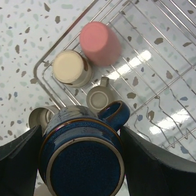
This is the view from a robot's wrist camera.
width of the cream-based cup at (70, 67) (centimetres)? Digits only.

6.3

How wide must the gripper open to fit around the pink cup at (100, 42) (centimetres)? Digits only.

6.7

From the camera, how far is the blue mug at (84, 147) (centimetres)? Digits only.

10.7

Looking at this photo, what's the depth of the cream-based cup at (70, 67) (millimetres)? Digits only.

339

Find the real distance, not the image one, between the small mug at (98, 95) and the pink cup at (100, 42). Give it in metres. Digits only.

0.108

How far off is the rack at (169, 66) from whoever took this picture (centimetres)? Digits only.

39.3

